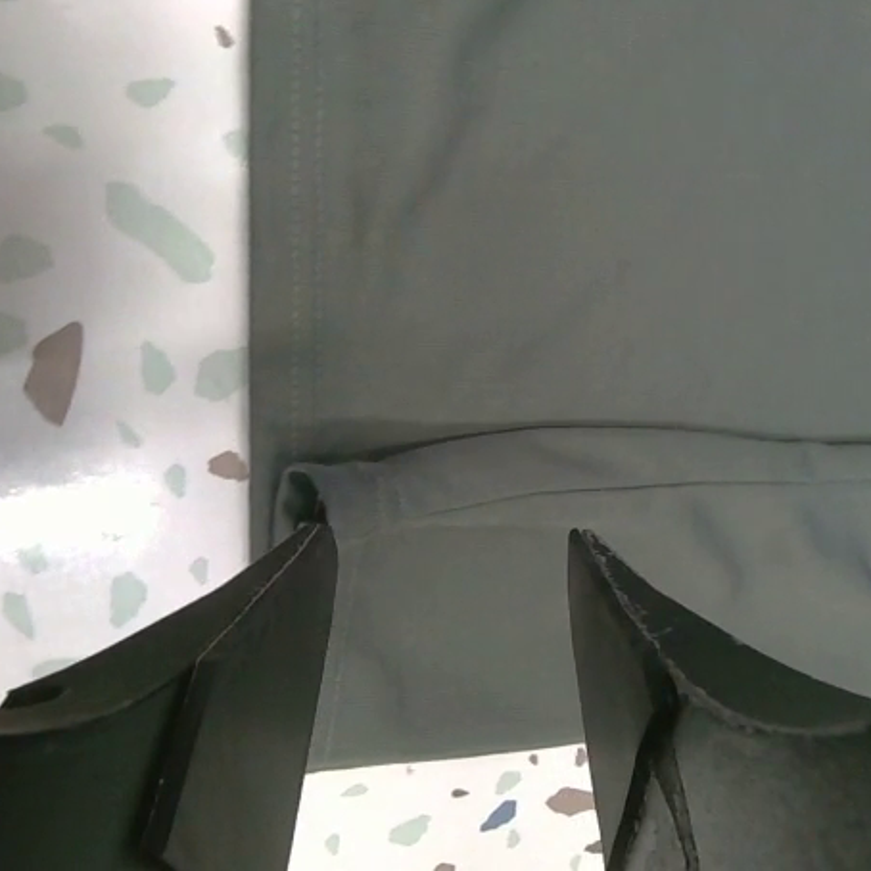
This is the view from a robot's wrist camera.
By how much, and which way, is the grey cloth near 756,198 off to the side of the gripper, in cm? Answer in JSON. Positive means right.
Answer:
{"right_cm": 9.8}
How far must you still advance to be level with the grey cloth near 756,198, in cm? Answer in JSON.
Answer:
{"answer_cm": 13.9}
